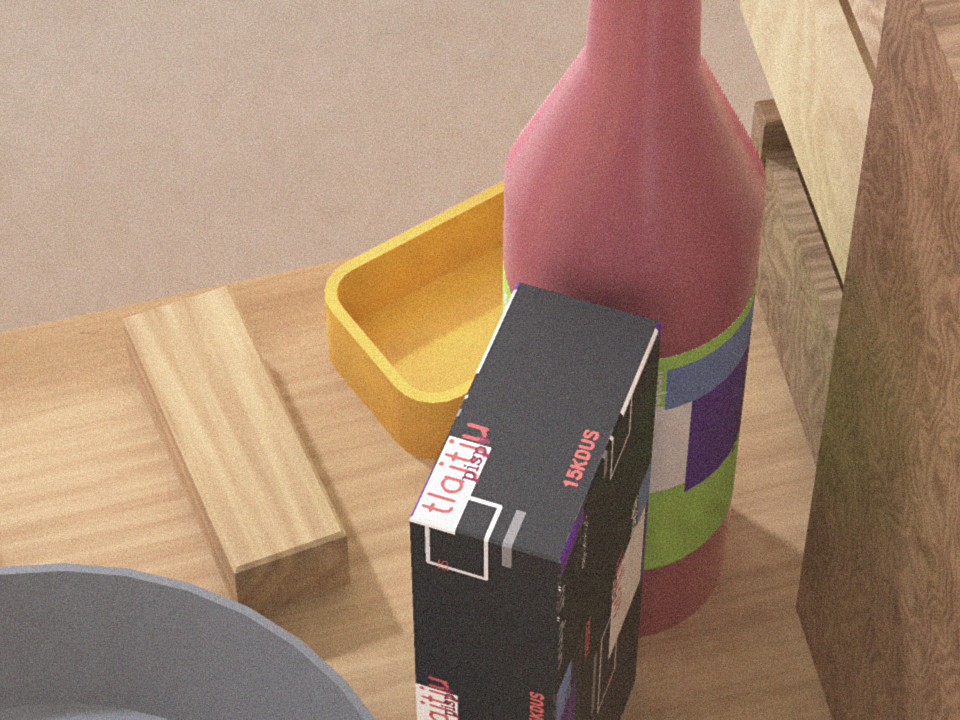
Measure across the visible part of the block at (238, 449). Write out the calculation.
True span ≈ 4.4 cm
Edge pixels: (178, 476), (294, 425)
Span in the image = √((294 − 178)² + (476 − 425)²) = 127 px
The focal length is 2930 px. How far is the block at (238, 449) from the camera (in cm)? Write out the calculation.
Distance from the camera = focal length × true span / span in the image = 2930 × 4.4 / 127 = 101.5 cm
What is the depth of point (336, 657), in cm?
96.9
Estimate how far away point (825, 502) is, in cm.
91.4
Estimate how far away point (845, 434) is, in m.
0.874
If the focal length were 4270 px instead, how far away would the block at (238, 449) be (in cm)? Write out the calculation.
Distance from the camera = focal length × true span / span in the image = 4270 × 4.4 / 127 = 147.9 cm
